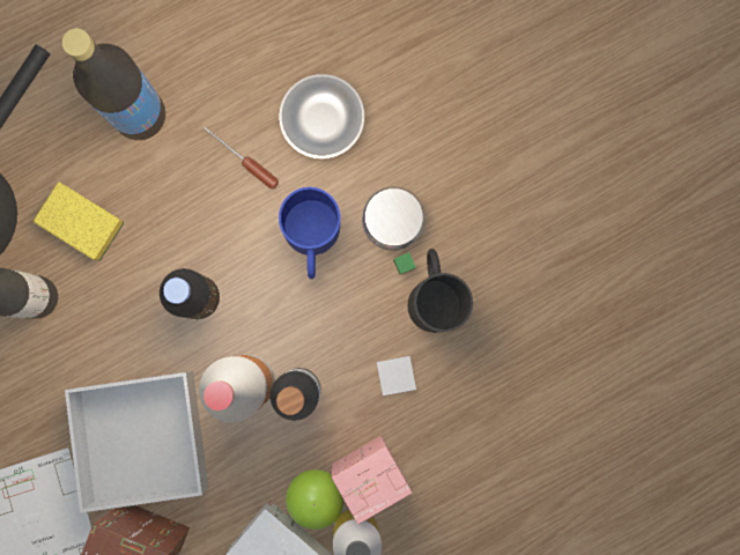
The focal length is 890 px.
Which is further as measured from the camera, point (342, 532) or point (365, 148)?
point (365, 148)

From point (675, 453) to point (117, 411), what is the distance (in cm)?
76.4

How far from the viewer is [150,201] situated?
122.5 centimetres

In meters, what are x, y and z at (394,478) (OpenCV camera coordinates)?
(0.030, 0.245, 1.086)

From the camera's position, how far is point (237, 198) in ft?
4.04

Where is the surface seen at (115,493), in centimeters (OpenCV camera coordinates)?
(-34.7, 29.4, 119.2)

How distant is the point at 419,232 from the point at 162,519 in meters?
0.52

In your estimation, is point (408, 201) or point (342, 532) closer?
point (342, 532)

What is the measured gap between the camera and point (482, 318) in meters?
1.23

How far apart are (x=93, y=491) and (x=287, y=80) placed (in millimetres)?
629

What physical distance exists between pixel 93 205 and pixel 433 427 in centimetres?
55.5

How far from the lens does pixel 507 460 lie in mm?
1218

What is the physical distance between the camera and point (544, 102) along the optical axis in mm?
1255

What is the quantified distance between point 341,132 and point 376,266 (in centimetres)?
19.4

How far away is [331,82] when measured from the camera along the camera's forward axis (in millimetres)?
1228

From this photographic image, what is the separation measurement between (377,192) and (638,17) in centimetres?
45.0

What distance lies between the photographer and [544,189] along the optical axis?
4.089ft

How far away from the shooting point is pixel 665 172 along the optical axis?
1254mm

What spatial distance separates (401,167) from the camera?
4.073ft

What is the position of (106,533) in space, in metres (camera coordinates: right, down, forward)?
(-0.312, 0.304, 1.038)
